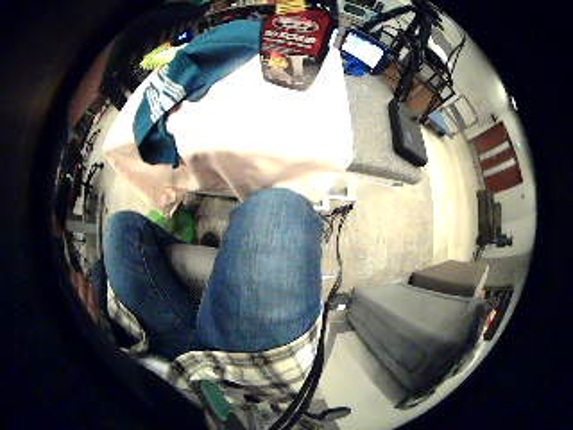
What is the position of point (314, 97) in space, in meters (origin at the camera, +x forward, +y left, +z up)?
(0.173, -0.037, 0.172)

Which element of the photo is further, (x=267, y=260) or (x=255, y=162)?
(x=255, y=162)

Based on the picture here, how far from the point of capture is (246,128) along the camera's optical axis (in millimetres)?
151

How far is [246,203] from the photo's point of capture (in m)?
0.170

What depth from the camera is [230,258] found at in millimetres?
121

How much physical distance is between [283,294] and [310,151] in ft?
0.523

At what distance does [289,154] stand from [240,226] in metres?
0.105

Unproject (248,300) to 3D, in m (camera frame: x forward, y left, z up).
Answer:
(0.095, 0.035, -0.077)

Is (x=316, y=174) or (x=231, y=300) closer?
(x=231, y=300)

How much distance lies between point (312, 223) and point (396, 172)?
15.4 centimetres

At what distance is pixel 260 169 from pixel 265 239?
0.099m

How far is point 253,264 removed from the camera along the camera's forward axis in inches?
4.48

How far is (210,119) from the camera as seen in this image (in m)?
0.148

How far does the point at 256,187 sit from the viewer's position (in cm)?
20.7

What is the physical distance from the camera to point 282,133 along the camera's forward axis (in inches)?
6.14

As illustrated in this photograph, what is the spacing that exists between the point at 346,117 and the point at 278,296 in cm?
24.5

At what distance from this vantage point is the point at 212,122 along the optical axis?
14.7cm

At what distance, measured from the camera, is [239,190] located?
0.215m

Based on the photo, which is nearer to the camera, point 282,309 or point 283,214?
point 282,309

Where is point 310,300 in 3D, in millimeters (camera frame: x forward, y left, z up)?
(110, -19, -87)

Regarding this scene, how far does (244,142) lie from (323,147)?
3.87 inches
